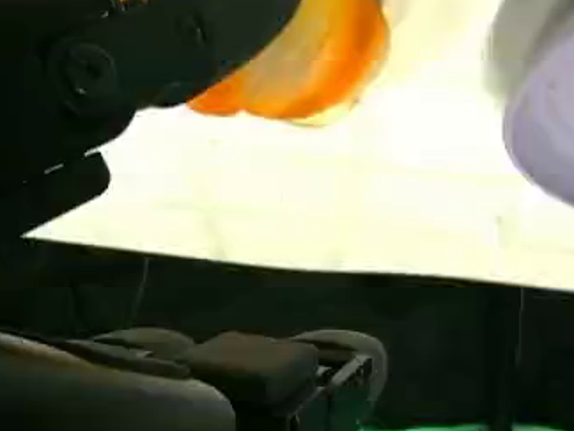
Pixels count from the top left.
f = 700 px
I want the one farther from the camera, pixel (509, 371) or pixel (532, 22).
pixel (509, 371)
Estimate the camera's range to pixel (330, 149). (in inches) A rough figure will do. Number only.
13
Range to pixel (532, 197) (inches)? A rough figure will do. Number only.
14
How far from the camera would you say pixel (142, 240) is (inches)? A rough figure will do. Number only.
20
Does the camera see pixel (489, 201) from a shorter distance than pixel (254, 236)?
Yes
